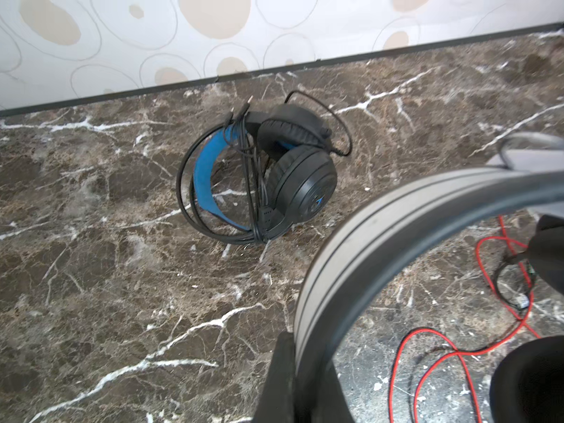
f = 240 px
[request] Measure how far the spot at (404,394) and the spot at (519,34) are from each other. Measure in centimetres.
[reply] 68.4 cm
[request] please estimate depth for the spot at (519,34)
Measure in centimetres.
[reply] 45.9 cm
[request] distance from camera to the spot at (161,137), in centimetres?
[reply] 40.4 cm
[request] How far into the scene is the spot at (404,394), counting from the camera, in centimetres?
[reply] 28.6 cm
[request] How far does the spot at (354,348) lie from the point of view of this shot, in centimetres?
[reply] 30.3 cm
[request] Tell me how far into the scene the spot at (29,374) sits, measured from the camera. Measure in centimetres.
[reply] 31.3 cm
[request] Is the spot at (237,245) nearer than 87 cm to the camera or not? True or false?
[reply] true
